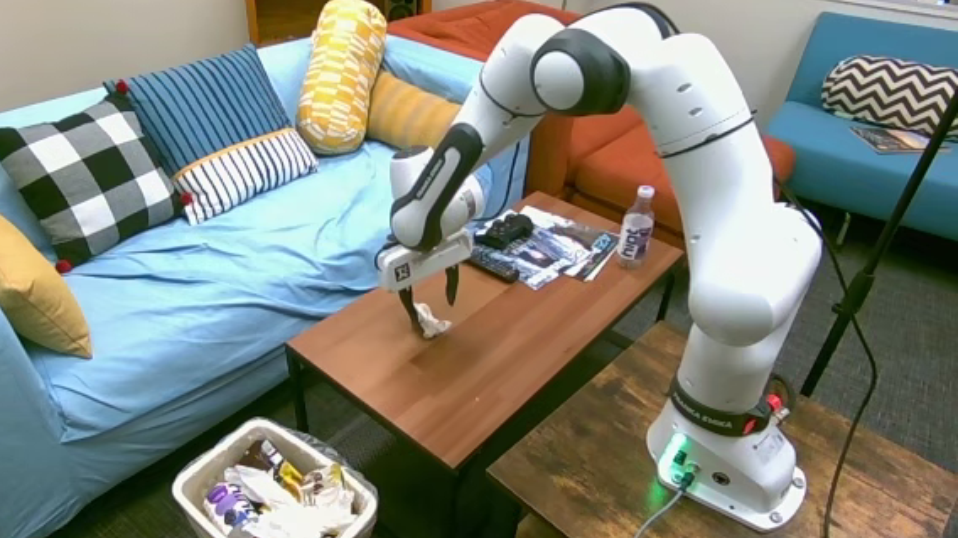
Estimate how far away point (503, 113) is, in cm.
93.3
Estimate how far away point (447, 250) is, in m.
1.28
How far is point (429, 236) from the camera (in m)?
1.07
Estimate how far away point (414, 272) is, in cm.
126.0
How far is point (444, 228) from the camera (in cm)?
108.0
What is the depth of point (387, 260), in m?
1.22
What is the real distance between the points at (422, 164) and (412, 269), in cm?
21.2
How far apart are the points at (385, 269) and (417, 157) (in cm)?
21.5
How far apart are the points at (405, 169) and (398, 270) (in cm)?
19.8
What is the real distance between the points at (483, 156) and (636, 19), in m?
0.27
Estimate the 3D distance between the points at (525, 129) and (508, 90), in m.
0.07
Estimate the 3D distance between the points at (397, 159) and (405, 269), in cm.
21.1
